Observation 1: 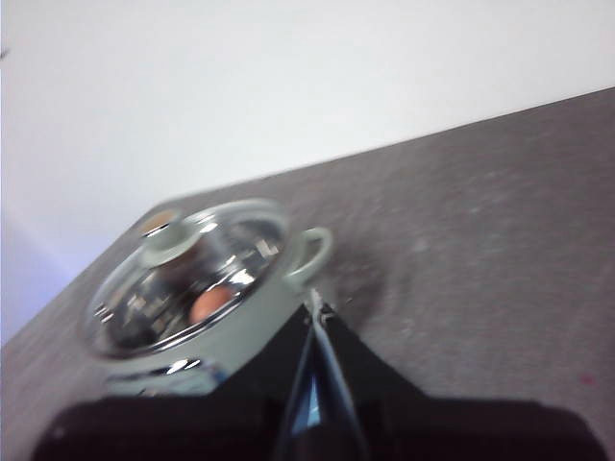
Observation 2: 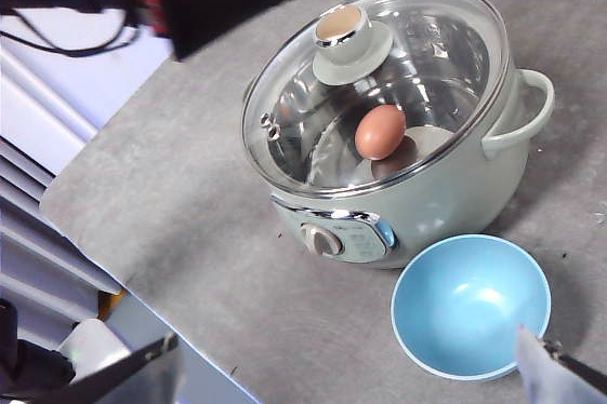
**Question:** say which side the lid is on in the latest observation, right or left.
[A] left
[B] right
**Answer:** [B] right

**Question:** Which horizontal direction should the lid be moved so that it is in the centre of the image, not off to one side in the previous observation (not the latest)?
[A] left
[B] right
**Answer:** [B] right

